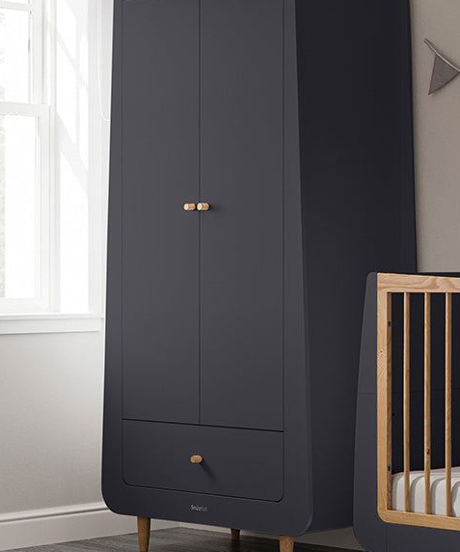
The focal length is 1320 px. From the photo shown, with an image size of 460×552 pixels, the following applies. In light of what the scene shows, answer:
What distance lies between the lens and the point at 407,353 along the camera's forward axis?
124 inches

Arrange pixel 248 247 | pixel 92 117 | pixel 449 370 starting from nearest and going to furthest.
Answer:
pixel 449 370, pixel 248 247, pixel 92 117

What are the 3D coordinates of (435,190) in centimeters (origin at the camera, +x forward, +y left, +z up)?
(383, -60, 25)

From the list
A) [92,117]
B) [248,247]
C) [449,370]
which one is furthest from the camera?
[92,117]

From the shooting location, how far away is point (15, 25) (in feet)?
13.8

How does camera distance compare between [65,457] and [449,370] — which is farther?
[65,457]

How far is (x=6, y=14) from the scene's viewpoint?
4177mm

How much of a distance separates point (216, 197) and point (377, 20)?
2.28ft

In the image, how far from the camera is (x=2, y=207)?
416 cm

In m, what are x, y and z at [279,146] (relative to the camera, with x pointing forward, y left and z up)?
(3.60, -0.13, 0.36)

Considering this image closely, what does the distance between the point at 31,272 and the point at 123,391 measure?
575 millimetres

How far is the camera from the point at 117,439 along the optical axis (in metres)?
3.93

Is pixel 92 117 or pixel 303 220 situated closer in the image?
pixel 303 220

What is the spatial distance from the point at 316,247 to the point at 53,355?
3.38 ft

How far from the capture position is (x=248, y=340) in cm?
366

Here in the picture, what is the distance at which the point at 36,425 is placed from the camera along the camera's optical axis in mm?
4112

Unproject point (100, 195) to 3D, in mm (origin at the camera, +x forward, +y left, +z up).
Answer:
(4328, 424, 264)

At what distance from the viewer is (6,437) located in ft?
13.3

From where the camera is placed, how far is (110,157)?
398cm

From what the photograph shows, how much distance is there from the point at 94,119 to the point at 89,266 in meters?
0.48

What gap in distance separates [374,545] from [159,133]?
1377 millimetres

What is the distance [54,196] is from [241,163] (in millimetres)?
852
